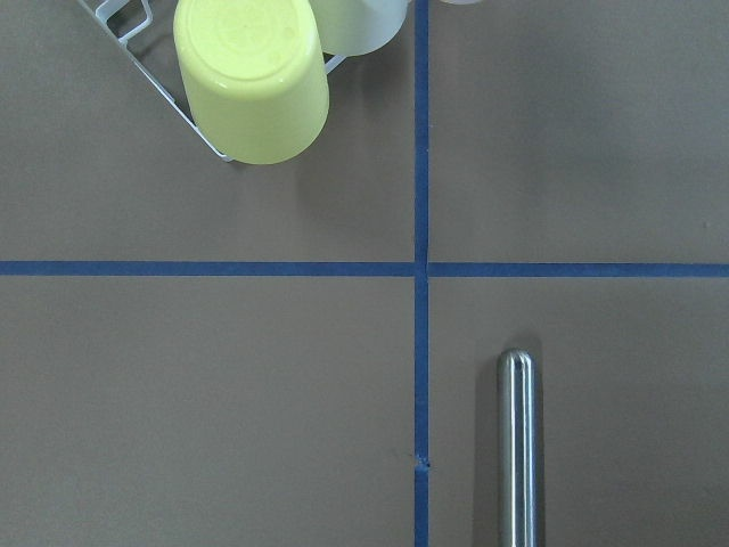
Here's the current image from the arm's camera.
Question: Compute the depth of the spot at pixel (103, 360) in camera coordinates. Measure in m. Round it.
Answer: I'd say 0.36 m.

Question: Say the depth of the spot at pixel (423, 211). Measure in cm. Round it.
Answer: Looks like 37 cm.

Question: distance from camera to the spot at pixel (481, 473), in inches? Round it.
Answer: It's roughly 15 in from the lens.

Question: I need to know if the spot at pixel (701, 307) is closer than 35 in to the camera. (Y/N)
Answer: Y

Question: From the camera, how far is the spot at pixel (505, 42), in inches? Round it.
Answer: About 15 in.

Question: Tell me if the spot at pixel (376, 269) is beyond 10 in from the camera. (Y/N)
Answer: Y

